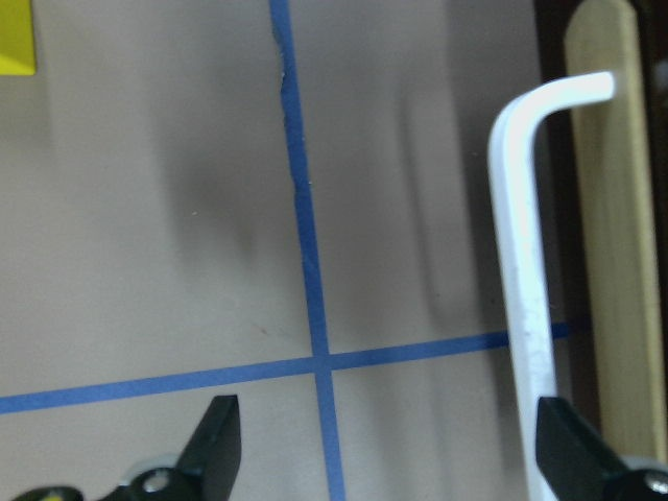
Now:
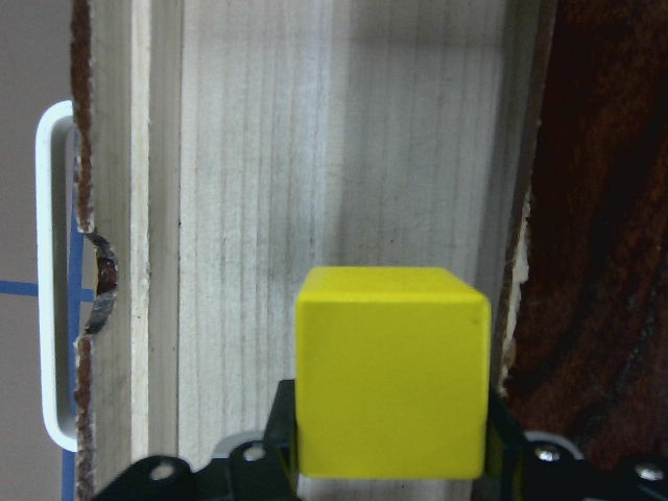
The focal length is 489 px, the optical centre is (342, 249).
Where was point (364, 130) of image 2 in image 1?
out of view
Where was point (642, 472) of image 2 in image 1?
on the gripper
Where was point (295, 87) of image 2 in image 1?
out of view
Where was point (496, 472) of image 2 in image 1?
on the gripper
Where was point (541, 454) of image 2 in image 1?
on the gripper
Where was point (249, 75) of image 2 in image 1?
out of view
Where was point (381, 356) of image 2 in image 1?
out of view
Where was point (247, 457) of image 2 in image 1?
on the gripper
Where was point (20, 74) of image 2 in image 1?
[219, 96]
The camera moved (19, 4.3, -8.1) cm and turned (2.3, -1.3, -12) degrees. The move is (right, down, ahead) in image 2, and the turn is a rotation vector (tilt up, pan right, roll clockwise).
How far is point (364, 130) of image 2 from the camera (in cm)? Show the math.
In image 1: out of view, so can't triangulate
Depth by eye ≈ 25.3 cm
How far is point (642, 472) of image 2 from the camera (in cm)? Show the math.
In image 1: it moves with the camera, so can't triangulate
Depth by eye ≈ 9.7 cm
